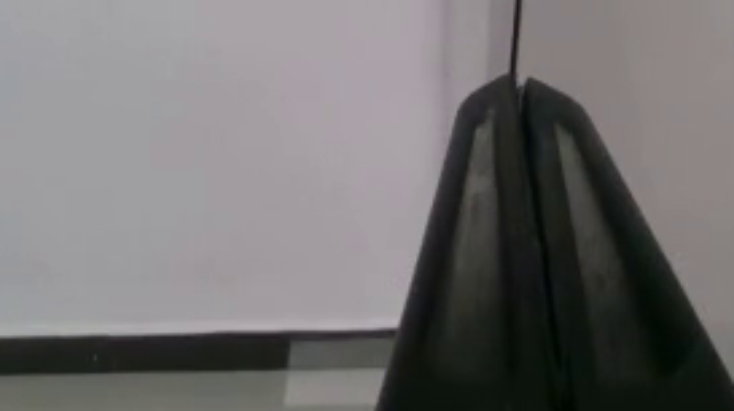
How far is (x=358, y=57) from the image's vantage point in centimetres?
63.0

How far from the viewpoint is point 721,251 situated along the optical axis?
1.262 ft

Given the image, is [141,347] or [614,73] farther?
[141,347]

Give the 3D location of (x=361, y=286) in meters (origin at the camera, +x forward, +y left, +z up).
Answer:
(0.833, 0.004, -0.075)

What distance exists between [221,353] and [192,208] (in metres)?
0.212

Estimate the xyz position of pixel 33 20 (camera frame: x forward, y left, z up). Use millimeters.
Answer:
(616, 228, 128)

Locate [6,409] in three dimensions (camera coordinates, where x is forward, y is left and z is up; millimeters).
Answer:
(914, 354, -201)

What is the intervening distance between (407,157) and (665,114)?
1.277ft

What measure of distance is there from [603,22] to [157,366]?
2.402 feet

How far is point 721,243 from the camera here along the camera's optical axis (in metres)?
0.380

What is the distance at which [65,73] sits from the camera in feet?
2.131

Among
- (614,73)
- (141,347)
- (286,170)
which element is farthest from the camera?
(141,347)

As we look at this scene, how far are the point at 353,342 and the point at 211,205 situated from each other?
9.23 inches

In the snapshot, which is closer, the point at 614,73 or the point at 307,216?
the point at 614,73

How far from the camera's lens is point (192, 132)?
27.19 inches

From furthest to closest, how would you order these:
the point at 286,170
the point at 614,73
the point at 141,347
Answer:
the point at 141,347, the point at 286,170, the point at 614,73

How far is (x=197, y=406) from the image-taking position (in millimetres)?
907

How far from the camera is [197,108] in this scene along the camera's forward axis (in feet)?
2.203

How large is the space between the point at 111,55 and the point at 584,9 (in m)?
0.436

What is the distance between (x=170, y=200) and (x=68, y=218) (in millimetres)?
92

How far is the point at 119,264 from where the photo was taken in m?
0.812

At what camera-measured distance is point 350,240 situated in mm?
782

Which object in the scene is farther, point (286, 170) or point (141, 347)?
point (141, 347)
